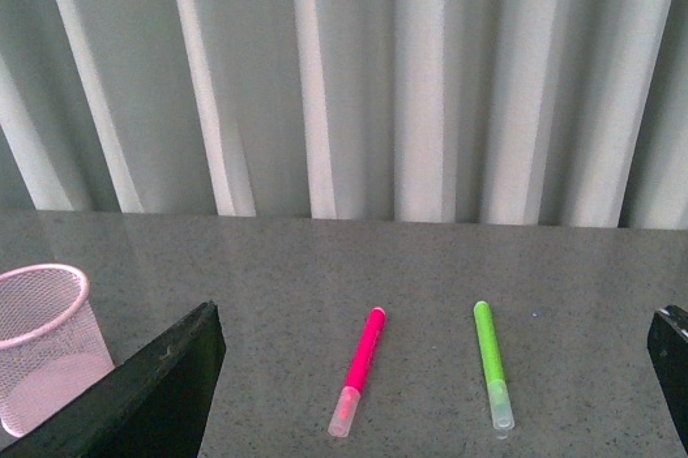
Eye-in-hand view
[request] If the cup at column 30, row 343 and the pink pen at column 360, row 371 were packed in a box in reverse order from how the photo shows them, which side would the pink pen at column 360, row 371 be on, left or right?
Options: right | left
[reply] left
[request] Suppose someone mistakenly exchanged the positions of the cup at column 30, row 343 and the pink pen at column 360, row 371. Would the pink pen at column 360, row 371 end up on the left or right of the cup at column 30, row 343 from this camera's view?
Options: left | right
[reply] left
